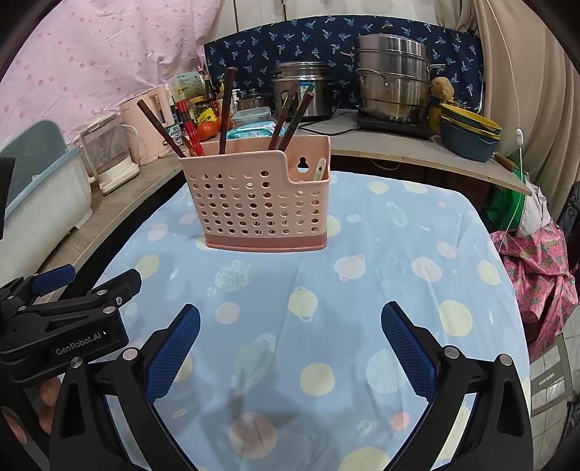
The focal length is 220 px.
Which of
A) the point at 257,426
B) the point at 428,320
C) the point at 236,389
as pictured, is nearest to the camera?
the point at 257,426

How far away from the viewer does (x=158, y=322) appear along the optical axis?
0.790ft

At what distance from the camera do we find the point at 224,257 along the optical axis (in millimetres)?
318

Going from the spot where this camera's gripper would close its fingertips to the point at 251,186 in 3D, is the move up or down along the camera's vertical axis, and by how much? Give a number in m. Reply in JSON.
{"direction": "up", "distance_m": 0.104}

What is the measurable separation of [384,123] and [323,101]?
0.912 feet

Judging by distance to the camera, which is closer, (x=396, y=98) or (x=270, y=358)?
(x=270, y=358)

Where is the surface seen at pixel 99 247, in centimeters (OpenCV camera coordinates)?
(-39.4, 0.8, 33.6)

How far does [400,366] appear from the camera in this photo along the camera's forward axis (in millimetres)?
184

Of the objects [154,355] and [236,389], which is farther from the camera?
[236,389]

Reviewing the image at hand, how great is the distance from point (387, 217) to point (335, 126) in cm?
53.2

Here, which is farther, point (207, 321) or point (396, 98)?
point (396, 98)

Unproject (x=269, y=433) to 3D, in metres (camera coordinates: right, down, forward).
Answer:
(-0.020, 0.173, 0.150)

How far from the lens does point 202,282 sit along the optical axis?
28.7cm

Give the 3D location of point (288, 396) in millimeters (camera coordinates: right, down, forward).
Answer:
(-3, 145, 177)

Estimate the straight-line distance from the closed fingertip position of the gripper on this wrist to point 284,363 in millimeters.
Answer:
112

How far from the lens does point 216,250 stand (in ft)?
1.08

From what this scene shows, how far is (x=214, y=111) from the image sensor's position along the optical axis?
35.25 inches

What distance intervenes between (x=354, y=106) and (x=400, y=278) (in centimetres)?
105.2

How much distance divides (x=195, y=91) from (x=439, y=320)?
1350 millimetres

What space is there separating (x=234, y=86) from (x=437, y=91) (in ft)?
3.44

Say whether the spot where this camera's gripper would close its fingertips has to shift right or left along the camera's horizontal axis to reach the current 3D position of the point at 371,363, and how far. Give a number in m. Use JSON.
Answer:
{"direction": "right", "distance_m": 0.079}

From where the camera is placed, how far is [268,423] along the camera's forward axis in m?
0.16

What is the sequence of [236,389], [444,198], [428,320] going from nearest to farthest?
[236,389], [428,320], [444,198]

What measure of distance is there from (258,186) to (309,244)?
112 mm

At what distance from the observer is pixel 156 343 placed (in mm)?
67

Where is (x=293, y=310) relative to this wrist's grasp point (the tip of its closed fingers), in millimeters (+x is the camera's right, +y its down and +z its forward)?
(1, 40, 118)

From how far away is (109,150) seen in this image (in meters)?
0.56
